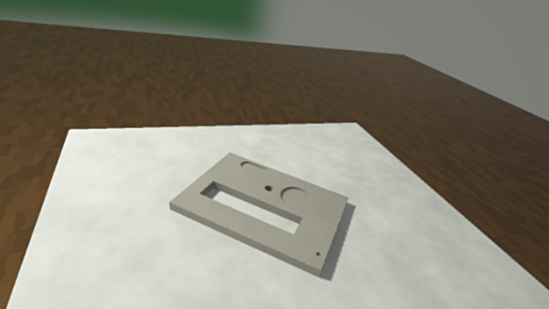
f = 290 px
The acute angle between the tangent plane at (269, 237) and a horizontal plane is 0 degrees.
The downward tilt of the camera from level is 32 degrees.
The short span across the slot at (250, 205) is 3.4 cm.
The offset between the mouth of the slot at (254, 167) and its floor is 0.4 cm.
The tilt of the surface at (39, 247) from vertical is 90 degrees.
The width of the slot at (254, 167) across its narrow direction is 2.1 cm.
